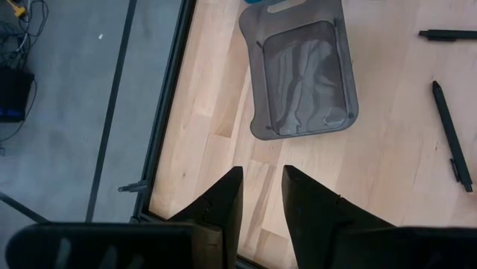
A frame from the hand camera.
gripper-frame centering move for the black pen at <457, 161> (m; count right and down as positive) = [+0.26, +0.08]
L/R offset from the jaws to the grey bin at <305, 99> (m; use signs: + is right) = +0.09
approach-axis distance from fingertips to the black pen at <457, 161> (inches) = 7
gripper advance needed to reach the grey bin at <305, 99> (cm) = 29
